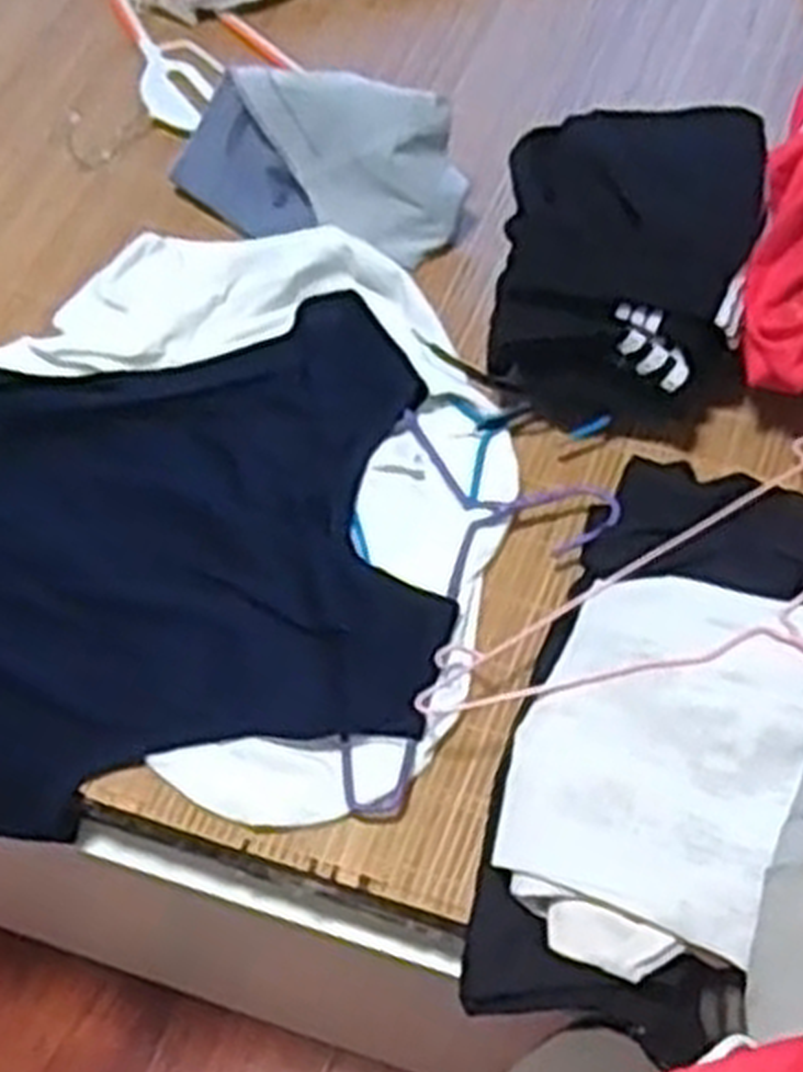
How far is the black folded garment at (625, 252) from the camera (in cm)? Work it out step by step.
Opposite edges: (625, 112), (625, 431)
Actual span ~ 22.4 cm
Span in pixels = 431 - 112 = 319 px
Focal length ~ 1280 px
Depth = focal length * actual span / span in pixels = 1280 * 22.4 / 319 = 89.9 cm
